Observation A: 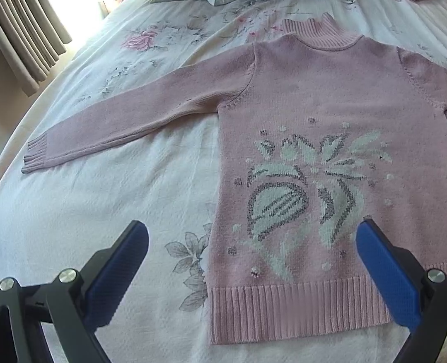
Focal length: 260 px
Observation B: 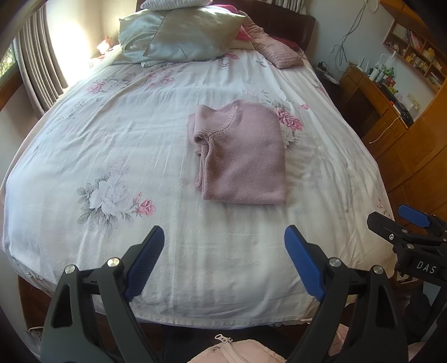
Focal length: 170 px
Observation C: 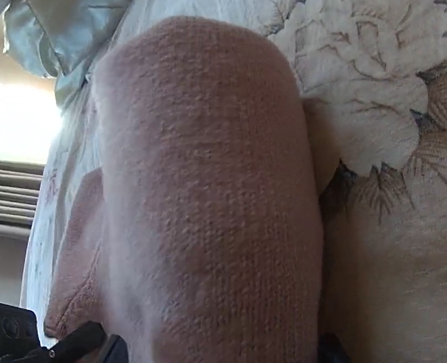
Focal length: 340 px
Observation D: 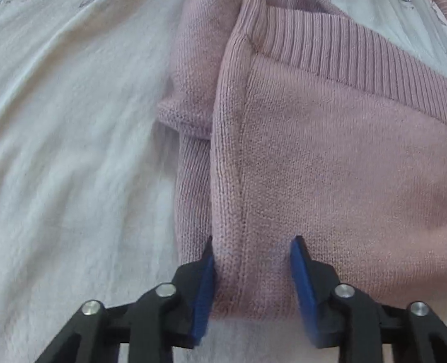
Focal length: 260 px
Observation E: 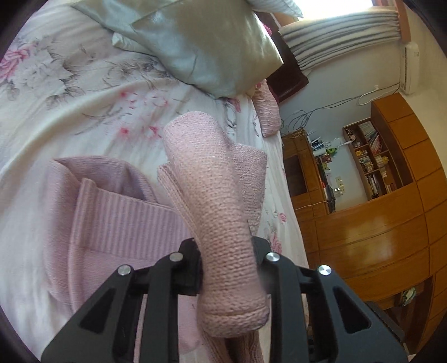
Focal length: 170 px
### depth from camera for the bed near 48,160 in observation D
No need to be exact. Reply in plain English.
Its depth is about 13 cm.

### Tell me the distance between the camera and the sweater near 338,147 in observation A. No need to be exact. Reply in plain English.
It's 37 cm away.

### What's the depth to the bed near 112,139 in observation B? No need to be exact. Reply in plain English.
It's roughly 43 cm from the lens.

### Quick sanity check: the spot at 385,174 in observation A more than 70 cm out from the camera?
No.

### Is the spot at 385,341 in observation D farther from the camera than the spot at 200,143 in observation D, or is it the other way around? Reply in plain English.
The spot at 200,143 in observation D, by depth.

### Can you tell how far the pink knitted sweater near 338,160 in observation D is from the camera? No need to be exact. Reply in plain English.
It's about 15 cm away.

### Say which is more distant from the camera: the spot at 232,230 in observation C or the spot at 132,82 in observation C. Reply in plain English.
The spot at 132,82 in observation C is the farther one.

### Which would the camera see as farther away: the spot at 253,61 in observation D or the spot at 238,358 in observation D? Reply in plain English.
The spot at 253,61 in observation D is the more distant one.

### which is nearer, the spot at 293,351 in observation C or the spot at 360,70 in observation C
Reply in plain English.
The spot at 293,351 in observation C is closer.

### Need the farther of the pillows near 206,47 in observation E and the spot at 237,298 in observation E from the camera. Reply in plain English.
It's the pillows near 206,47 in observation E.

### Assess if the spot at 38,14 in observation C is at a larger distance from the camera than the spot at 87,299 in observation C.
Yes.

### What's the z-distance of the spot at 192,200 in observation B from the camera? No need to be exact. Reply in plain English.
Looks like 39 cm.

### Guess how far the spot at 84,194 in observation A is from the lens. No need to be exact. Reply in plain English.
Looks like 39 cm.

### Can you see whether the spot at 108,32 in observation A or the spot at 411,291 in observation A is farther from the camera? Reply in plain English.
The spot at 108,32 in observation A sits farther back.

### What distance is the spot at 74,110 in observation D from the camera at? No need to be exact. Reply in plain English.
Estimated at 14 cm.

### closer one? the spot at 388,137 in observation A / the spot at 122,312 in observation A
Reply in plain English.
the spot at 122,312 in observation A

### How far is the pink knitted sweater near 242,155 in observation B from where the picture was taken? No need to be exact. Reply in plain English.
Roughly 40 cm.

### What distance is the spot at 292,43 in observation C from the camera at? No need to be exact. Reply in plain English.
I'd say 18 cm.

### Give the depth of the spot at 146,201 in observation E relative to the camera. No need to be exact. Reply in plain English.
Roughly 21 cm from the viewpoint.

